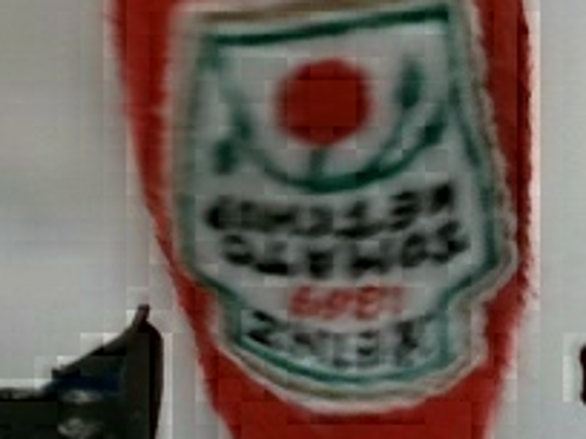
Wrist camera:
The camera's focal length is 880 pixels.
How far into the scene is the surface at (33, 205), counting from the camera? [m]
Around 0.189 metres

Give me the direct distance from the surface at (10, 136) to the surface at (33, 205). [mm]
Around 16 millimetres

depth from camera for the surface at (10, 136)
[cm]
Around 18.7 centimetres

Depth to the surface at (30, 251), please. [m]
Around 0.191 metres

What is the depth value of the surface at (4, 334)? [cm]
Around 19.2 centimetres

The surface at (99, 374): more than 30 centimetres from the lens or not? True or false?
False

